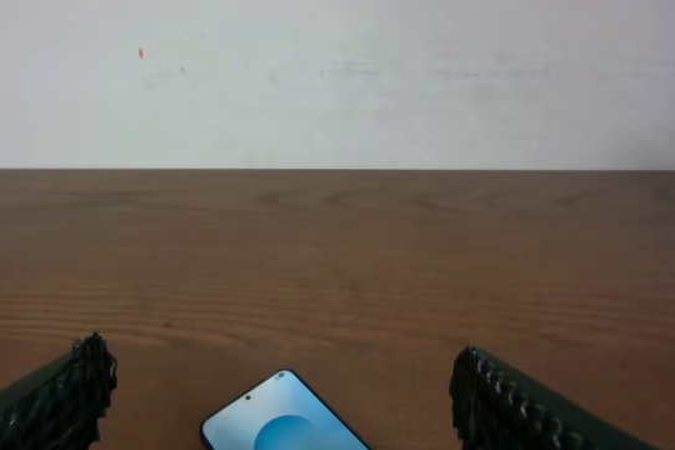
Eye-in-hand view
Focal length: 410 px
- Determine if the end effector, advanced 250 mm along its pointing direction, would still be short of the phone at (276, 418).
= no
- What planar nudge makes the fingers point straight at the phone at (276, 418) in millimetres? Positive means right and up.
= [-3, -152]
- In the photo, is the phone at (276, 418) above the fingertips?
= no
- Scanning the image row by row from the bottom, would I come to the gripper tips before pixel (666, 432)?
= no
